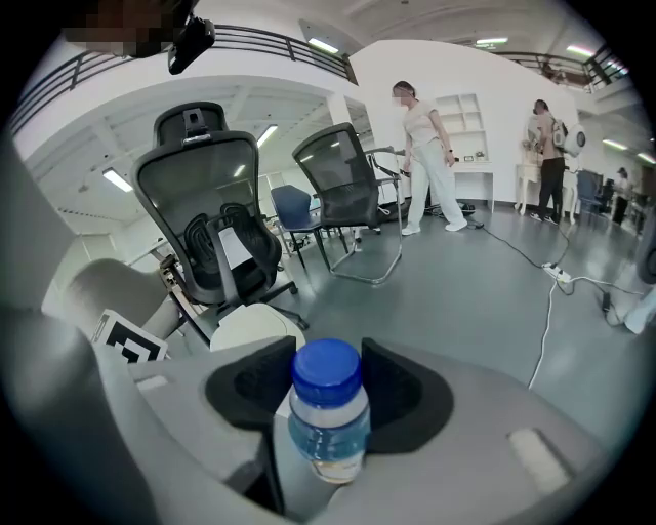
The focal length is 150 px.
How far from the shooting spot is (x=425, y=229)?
164.8 centimetres

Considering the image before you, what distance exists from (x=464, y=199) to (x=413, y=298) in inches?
105.21

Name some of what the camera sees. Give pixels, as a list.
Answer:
- blue-capped plastic bottle (328, 416)

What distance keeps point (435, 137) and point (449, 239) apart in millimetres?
989

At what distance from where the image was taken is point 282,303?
112.1 centimetres

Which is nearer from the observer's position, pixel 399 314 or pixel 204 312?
pixel 399 314

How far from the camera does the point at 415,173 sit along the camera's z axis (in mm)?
1368

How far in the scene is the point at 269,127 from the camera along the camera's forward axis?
2.472 metres

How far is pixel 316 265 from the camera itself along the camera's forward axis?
61.08 inches

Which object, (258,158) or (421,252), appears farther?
(421,252)

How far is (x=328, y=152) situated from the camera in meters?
0.767

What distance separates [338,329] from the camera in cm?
78.7

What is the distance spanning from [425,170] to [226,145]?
171.5 centimetres

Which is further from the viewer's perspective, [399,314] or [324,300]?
[324,300]

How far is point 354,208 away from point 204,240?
826mm

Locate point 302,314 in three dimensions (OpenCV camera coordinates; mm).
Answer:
(-166, 325, 960)

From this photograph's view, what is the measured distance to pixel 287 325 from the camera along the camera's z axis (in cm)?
36.5

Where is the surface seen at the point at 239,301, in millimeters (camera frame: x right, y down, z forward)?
(-379, 162, 594)
